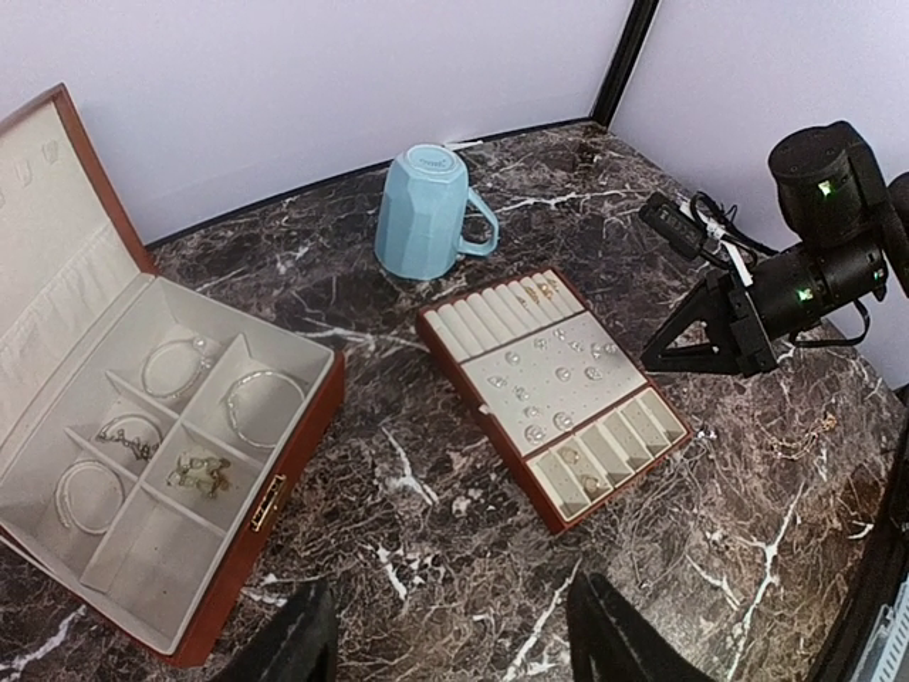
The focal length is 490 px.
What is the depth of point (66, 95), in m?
0.23
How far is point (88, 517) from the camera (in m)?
0.27
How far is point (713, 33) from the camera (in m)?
0.58
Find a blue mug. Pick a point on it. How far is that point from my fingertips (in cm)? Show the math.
Where the fingertips would meet: at (454, 601), depth ≈ 9.2 cm
Blue mug: at (428, 195), depth ≈ 39.3 cm
Ahead = object depth − fingertip depth = 39.3 − 9.2 = 30.1 cm
Right of the fingertips ≈ -1.4 cm
Down from the fingertips ≈ -17.6 cm
Distance = √(ahead² + right² + down²) = √(30.1² + (-1.4)² + (-17.6)²) = 34.9 cm
